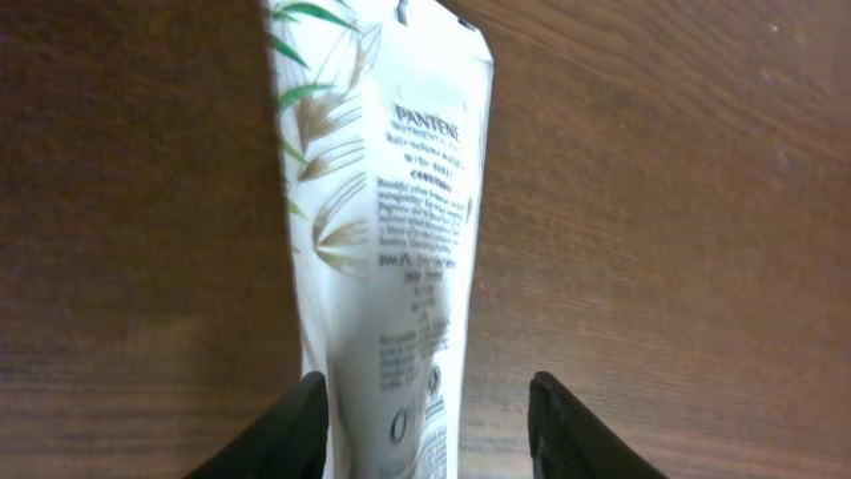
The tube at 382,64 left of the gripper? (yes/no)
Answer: yes
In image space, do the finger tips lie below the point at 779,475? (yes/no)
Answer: No.
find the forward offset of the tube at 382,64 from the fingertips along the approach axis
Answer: 55 mm or so.
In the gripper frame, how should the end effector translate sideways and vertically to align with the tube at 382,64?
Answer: Move 11 mm left and 65 mm up.
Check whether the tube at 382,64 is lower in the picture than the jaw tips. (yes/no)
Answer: No.
